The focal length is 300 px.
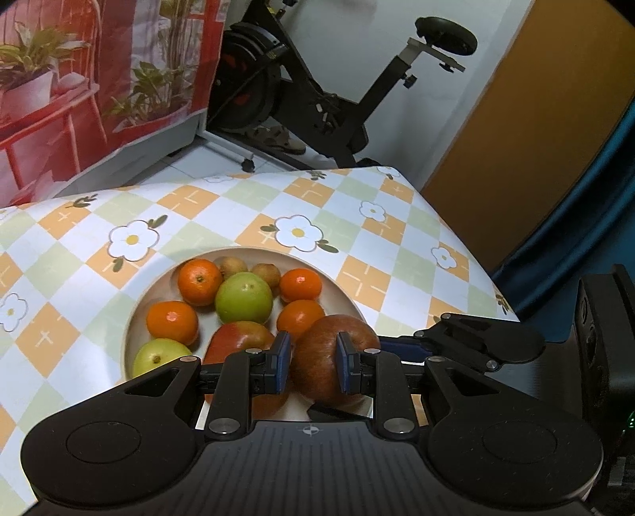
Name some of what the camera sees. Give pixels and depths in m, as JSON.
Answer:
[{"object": "exercise bike", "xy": [318, 99], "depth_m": 0.787}]

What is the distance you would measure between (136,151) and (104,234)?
2.540ft

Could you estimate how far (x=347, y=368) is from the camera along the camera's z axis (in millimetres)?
110

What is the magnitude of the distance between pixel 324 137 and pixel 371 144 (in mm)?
314

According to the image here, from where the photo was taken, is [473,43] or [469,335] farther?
[473,43]

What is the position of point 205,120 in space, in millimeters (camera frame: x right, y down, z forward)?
(-440, -620, 1077)

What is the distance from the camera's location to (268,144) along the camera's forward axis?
1247 mm

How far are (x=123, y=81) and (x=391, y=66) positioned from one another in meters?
0.81

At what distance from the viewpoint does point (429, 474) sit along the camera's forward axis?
4.4 cm

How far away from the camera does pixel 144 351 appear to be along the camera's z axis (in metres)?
0.17

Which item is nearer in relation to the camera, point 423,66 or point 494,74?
point 494,74

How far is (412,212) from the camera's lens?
0.42 meters

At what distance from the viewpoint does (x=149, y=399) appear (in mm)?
64

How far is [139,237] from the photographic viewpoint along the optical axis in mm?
265

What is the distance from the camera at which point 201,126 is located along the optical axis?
1088mm

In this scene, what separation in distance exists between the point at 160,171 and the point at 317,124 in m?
0.63

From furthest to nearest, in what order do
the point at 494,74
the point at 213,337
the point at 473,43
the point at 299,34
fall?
the point at 299,34
the point at 473,43
the point at 494,74
the point at 213,337

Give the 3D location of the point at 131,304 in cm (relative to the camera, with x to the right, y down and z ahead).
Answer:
(-15.4, 3.1, 22.2)
